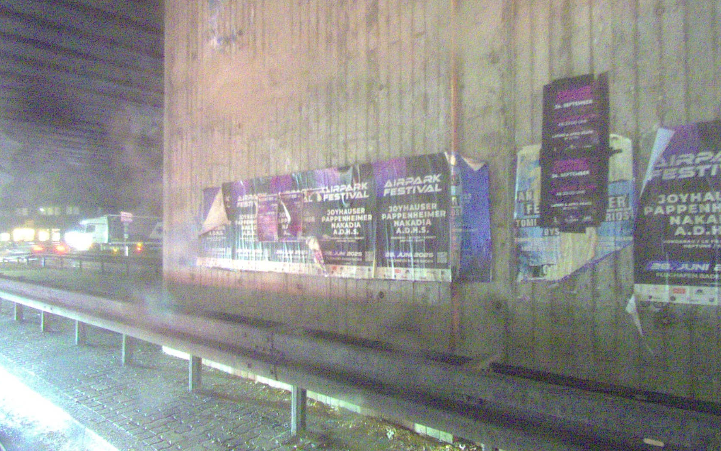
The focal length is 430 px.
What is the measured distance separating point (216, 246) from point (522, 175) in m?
3.00

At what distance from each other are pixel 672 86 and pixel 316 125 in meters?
2.31

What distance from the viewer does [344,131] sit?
3345mm

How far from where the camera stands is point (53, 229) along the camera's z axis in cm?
5504

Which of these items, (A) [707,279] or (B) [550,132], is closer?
(A) [707,279]

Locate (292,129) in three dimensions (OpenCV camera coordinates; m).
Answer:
(-0.60, -0.81, 3.69)

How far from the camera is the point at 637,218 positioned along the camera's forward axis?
7.31 ft

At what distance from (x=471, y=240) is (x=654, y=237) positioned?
94 centimetres

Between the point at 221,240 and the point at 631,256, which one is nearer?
the point at 631,256

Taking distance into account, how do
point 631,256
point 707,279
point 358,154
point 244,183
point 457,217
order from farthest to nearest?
point 244,183 > point 358,154 > point 457,217 > point 631,256 > point 707,279

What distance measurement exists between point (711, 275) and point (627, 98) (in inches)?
35.9

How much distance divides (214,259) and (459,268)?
262 cm

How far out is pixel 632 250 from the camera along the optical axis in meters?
2.23

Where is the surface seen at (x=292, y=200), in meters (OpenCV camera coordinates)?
(-0.59, -0.21, 3.69)

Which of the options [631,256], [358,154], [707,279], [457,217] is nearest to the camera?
[707,279]

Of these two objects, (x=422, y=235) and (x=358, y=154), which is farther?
(x=358, y=154)

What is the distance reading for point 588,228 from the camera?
234 centimetres

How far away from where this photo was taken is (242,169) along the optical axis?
408cm

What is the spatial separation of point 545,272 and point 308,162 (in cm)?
201

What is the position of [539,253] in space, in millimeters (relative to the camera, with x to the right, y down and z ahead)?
(1015, 157, 2475)

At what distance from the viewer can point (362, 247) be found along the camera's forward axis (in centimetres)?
319

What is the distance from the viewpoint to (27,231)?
56.4 m

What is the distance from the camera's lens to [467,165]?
281 cm
